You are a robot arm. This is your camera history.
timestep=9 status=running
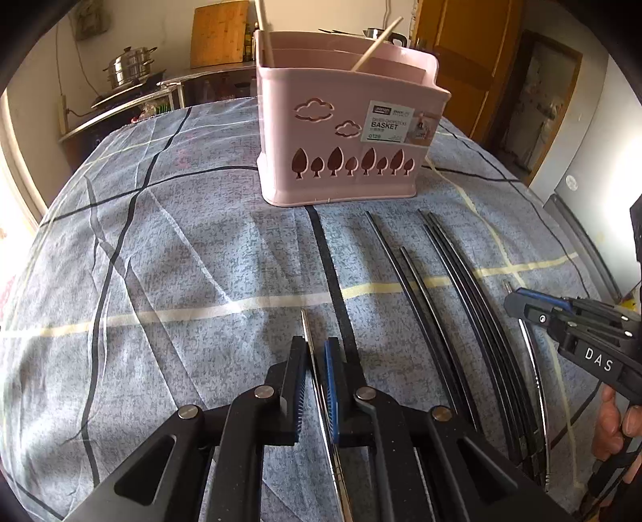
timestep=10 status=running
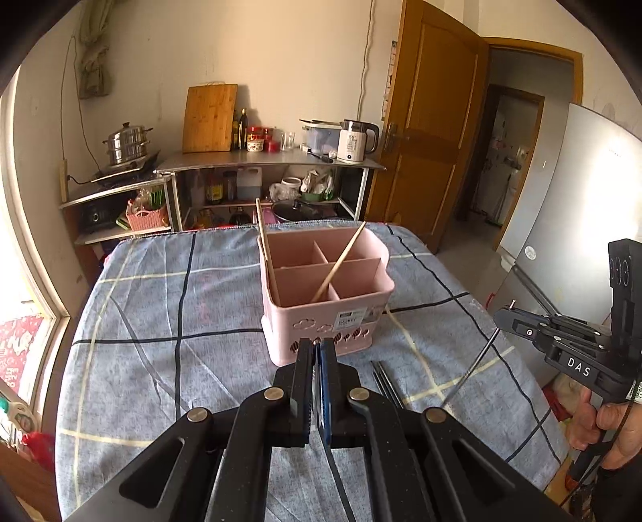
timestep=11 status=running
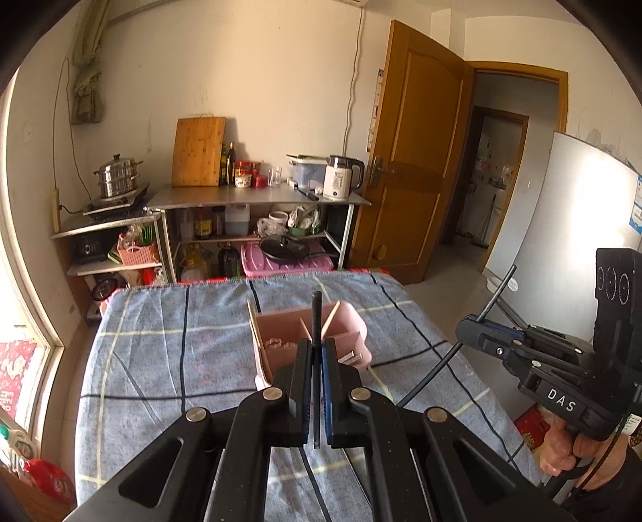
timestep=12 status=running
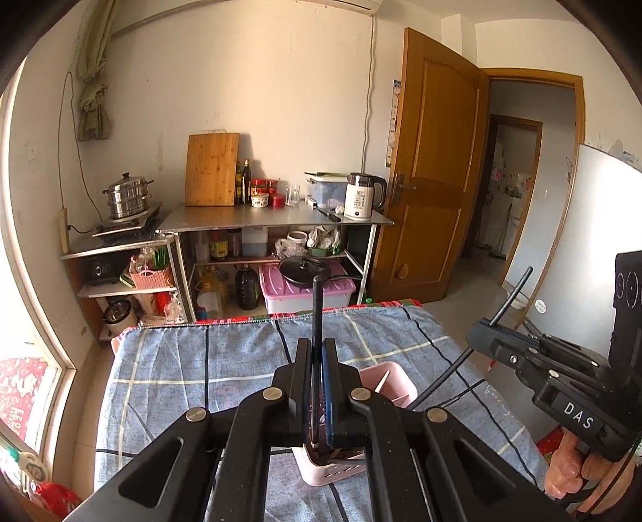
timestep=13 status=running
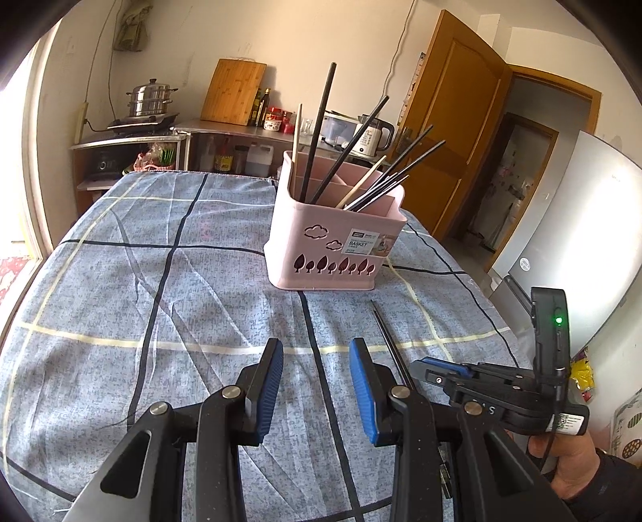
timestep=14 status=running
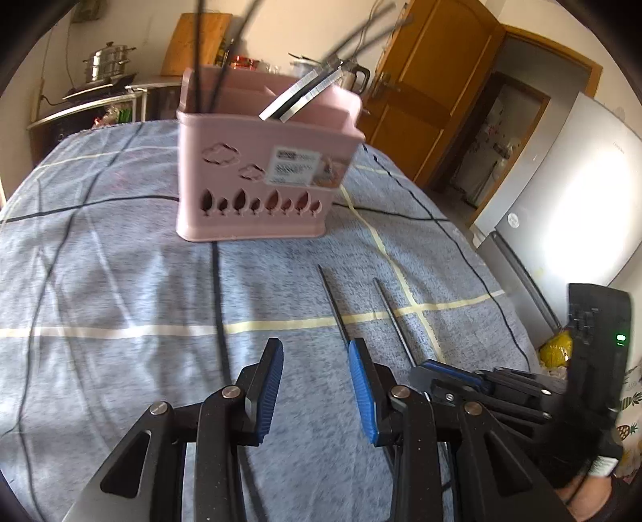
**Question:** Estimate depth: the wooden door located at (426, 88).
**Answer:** 41.5 inches

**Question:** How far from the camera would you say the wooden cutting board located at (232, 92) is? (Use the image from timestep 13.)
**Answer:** 43.3 inches

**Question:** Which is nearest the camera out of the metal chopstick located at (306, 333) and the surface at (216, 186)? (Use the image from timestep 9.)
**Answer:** The metal chopstick located at (306, 333)

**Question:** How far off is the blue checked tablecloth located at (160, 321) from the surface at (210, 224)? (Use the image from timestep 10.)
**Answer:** 51.2 inches

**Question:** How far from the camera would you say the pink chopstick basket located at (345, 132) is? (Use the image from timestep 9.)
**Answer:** 6.0 inches

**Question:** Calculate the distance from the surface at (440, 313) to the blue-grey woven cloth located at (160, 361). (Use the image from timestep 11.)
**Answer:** 74.4 inches

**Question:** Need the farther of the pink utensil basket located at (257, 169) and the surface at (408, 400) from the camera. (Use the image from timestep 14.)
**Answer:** The pink utensil basket located at (257, 169)

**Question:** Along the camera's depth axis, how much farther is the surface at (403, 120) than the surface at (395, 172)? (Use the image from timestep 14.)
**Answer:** 29.7 inches

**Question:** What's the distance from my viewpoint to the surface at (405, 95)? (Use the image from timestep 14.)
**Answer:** 42.6 inches

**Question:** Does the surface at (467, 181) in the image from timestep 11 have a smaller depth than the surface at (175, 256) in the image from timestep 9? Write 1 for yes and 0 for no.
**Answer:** 0

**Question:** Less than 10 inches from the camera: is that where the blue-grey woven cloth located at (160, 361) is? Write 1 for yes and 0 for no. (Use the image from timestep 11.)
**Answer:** 0

